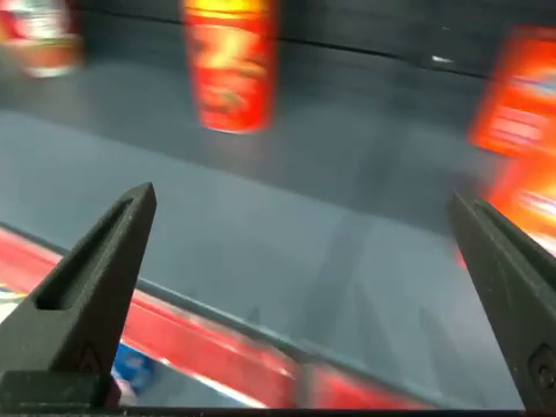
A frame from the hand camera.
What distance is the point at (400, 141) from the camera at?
15.2 in.
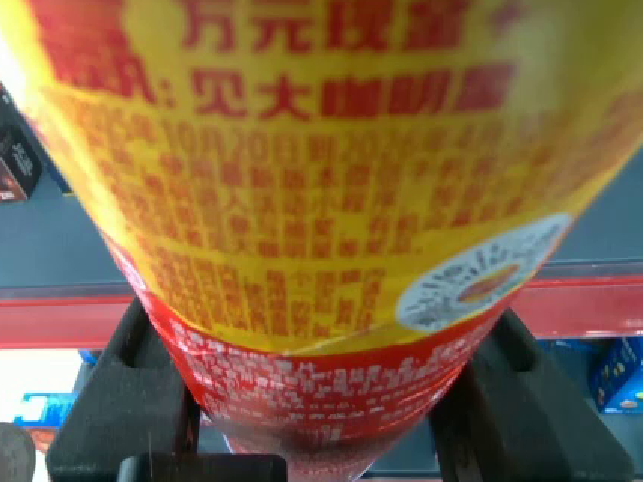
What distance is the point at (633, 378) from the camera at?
22.9 in.
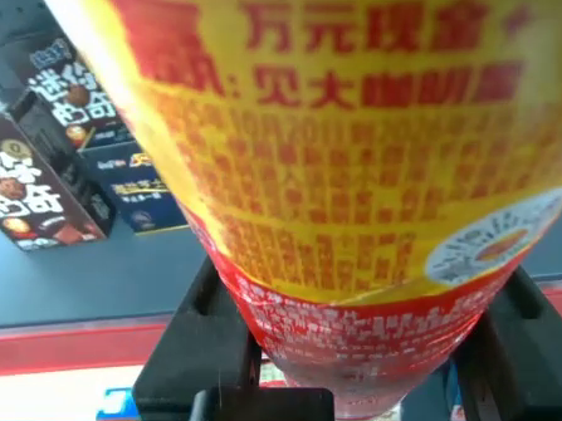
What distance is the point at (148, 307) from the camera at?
14.0 in.
